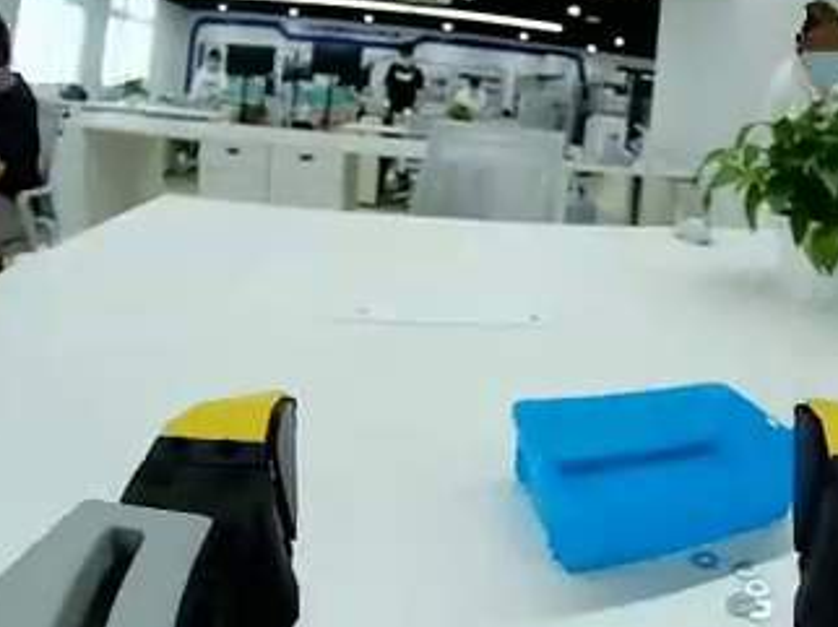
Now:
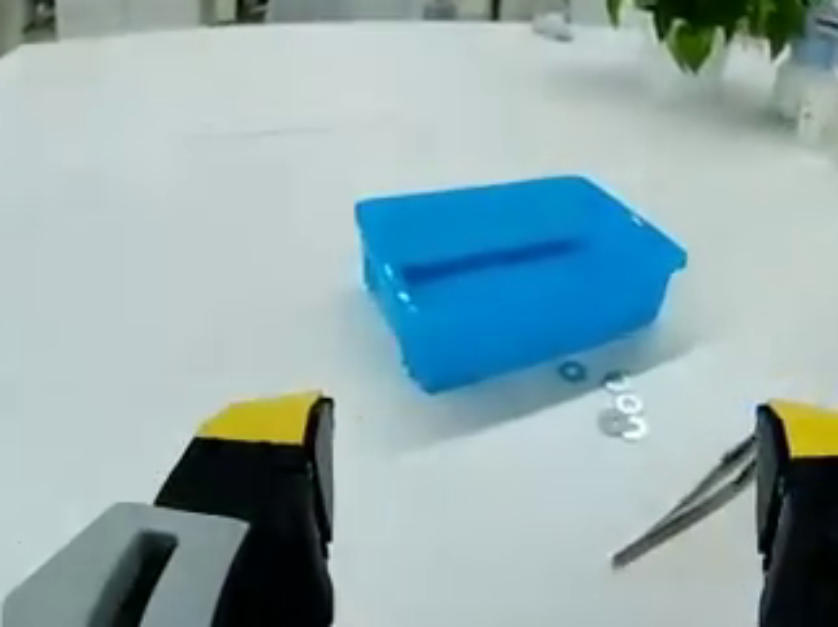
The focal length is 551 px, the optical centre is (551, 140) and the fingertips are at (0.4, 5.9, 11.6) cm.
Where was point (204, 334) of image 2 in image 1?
[353, 502]
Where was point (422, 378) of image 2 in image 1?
[567, 560]
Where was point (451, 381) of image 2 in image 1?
[593, 564]
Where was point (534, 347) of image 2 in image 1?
[671, 537]
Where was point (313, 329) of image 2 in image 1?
[460, 513]
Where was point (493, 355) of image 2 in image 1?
[633, 542]
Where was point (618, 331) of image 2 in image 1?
[749, 524]
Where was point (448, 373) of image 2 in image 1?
[591, 557]
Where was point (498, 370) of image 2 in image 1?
[637, 557]
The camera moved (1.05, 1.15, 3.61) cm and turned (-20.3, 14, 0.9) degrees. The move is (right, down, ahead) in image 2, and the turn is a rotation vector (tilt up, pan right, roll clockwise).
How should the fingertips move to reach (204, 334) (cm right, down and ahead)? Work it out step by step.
Match in image 1: (353, 502)
Lens distortion: too large to triangulate
Estimated depth: about 25.0 cm
Right of the camera: about -19.5 cm
Down from the camera: about 10.9 cm
Offset = (right, down, depth) - fingertips = (-19.5, 10.9, 25.0) - (0.4, 5.9, 11.6) = (-19.9, 5.0, 13.4) cm
If I closed now, would that point be between the fingertips? no
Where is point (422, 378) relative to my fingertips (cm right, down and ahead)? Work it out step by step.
Match in image 1: (567, 560)
Lens distortion: too large to triangulate
Estimated depth: about 24.6 cm
Right of the camera: about -6.3 cm
Down from the camera: about 11.6 cm
Offset = (right, down, depth) - fingertips = (-6.3, 11.6, 24.6) - (0.4, 5.9, 11.6) = (-6.7, 5.7, 13.0) cm
If I closed now, would that point be between the fingertips? no
